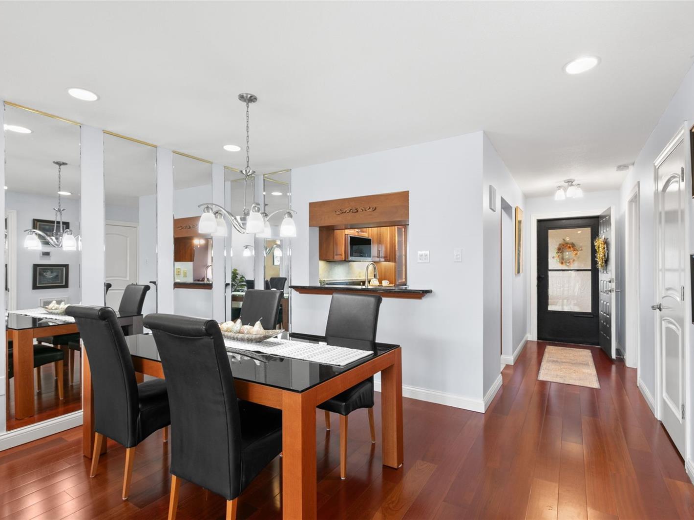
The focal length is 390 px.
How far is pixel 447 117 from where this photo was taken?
9.82 feet

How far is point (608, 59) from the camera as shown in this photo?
2143 mm

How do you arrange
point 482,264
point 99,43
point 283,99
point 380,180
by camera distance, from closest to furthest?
1. point 99,43
2. point 283,99
3. point 482,264
4. point 380,180

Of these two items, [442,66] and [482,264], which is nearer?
[442,66]

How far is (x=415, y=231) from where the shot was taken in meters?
3.68

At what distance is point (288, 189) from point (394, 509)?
138 inches

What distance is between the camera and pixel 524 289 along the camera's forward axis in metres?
6.03

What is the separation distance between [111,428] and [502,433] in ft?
8.35

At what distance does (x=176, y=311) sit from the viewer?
13.1 feet

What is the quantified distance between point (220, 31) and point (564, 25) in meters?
1.67

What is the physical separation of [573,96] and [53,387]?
4.63m

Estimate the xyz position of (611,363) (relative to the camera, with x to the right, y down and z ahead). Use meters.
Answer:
(3.32, 1.30, 4.80)

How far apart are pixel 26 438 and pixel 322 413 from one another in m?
2.10

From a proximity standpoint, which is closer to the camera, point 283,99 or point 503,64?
point 503,64

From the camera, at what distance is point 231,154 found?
4096 mm

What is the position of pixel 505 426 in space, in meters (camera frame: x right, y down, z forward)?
(1.22, 1.28, 2.96)

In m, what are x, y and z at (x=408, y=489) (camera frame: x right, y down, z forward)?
(0.34, 1.26, 2.13)

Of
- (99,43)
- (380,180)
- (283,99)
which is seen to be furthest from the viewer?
(380,180)

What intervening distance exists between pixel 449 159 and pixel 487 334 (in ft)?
5.23

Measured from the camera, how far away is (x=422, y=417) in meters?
3.15

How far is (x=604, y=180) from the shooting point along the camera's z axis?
5.02m

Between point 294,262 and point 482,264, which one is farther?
point 294,262

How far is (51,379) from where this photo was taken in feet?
11.5
